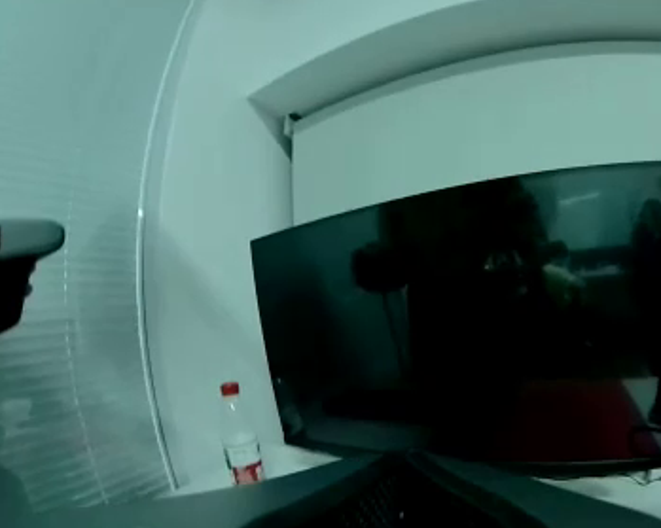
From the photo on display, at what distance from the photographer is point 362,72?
0.770 metres

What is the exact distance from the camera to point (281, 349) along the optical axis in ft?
1.514

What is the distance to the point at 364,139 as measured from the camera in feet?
2.580

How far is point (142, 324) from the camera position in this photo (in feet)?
1.882

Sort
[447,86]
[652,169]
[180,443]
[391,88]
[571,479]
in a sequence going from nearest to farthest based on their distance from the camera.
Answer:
[652,169]
[571,479]
[180,443]
[447,86]
[391,88]

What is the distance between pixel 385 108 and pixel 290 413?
2.560 ft

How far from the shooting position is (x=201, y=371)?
638mm

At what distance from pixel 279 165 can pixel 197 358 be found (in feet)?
2.135

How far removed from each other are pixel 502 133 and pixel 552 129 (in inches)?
4.48

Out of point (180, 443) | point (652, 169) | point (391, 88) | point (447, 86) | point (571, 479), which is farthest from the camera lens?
point (391, 88)

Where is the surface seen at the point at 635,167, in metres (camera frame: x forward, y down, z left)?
(0.187, -0.118, -0.295)

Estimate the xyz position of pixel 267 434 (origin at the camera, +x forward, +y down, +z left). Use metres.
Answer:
(0.723, 0.462, 0.194)

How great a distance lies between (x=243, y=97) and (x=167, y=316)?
679mm

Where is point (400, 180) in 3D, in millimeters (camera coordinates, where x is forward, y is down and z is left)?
(707, -214, -169)

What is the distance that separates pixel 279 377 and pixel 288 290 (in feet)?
0.500

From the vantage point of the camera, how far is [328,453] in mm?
408

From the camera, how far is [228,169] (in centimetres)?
80.8

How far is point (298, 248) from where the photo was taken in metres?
0.437

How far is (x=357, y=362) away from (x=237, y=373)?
0.459 metres

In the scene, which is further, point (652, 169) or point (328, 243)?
point (328, 243)

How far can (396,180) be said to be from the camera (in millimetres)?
714

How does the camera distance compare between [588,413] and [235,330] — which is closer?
[588,413]
